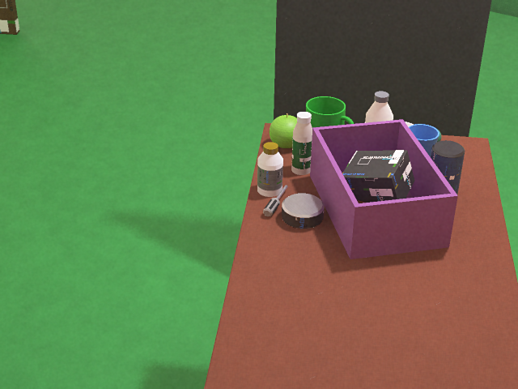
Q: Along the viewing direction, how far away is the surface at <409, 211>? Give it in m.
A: roughly 1.61 metres
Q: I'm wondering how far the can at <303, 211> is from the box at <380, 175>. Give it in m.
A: roughly 0.17 metres
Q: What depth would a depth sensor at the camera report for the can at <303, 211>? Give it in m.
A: roughly 1.72 metres
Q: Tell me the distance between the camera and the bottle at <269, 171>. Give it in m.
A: roughly 1.79 metres
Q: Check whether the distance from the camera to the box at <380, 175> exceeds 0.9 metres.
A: yep
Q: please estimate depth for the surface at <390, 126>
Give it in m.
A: roughly 1.85 metres
